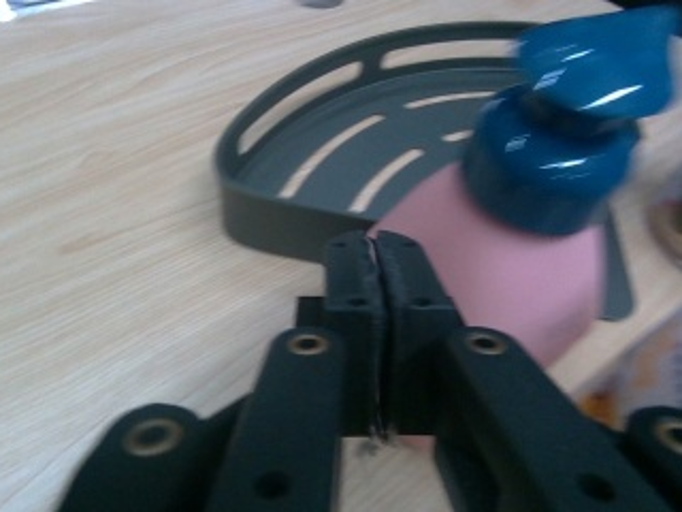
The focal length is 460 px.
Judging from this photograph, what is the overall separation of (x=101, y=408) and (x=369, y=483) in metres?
0.11

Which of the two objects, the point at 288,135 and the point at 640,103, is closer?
the point at 640,103

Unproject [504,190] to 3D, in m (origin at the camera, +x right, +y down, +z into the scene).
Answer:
(0.038, -0.015, 0.110)

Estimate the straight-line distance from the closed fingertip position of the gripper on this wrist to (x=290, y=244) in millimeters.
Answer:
122

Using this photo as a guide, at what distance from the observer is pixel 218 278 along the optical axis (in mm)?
227

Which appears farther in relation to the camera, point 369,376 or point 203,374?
point 203,374

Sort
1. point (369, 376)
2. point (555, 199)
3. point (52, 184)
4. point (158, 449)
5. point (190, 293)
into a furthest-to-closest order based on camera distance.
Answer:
1. point (52, 184)
2. point (190, 293)
3. point (555, 199)
4. point (369, 376)
5. point (158, 449)

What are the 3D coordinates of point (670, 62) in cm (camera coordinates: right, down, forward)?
(6.8, -4.0, 9.7)

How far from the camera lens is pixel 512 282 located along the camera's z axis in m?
0.12

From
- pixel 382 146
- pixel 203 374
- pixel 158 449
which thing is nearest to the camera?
pixel 158 449

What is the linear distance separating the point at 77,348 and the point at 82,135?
0.15 m

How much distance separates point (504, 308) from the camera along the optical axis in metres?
0.12

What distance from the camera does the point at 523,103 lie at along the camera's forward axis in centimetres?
10.5

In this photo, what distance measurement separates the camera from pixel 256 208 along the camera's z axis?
0.714 ft

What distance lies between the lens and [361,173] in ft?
0.91

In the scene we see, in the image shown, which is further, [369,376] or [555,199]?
[555,199]

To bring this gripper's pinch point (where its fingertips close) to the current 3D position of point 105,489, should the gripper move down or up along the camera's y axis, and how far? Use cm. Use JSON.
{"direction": "down", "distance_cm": 1.8}

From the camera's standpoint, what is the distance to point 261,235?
0.23m

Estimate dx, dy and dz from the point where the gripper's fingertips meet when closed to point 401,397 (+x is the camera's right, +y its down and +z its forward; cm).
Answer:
(0.5, 1.8, -3.1)

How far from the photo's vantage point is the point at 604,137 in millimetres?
102

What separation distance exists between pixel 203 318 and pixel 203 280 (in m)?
0.02

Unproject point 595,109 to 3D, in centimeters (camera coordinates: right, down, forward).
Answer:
(5.0, -2.9, 9.3)

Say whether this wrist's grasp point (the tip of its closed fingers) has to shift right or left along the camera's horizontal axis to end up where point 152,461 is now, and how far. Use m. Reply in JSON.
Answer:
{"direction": "left", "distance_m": 0.028}

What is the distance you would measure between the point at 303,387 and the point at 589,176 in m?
0.08

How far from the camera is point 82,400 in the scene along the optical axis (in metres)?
0.18

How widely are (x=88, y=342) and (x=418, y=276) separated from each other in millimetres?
171

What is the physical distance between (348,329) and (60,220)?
22.1 centimetres
